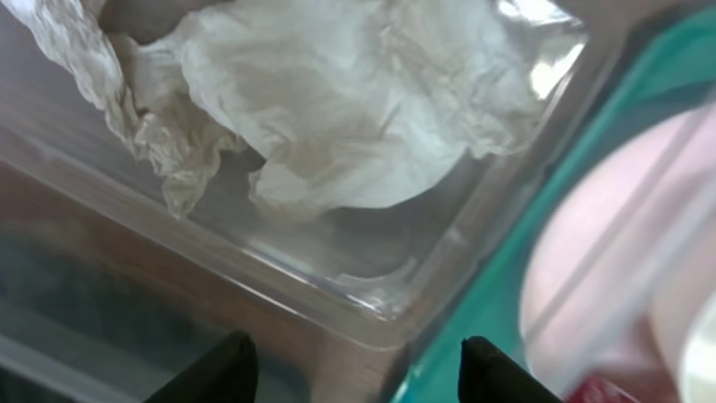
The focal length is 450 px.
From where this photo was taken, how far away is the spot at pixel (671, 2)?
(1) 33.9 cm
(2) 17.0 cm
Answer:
2
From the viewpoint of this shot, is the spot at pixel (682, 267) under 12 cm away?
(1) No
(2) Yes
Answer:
1
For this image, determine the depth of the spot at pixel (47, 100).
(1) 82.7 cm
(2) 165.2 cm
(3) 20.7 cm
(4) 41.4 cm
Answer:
3
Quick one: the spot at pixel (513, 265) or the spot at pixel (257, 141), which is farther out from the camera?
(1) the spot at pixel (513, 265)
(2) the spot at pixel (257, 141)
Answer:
1
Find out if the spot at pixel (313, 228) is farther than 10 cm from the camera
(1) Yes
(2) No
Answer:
1
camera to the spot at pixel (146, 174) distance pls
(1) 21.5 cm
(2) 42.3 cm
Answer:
1
